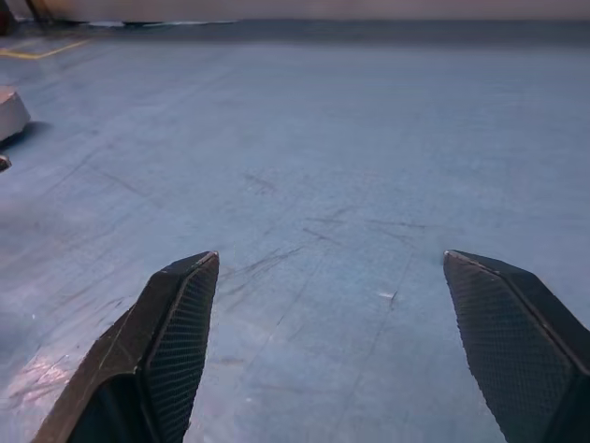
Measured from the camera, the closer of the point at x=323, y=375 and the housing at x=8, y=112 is the point at x=323, y=375.
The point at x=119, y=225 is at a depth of 0.215 meters.
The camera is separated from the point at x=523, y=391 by 0.070 meters.
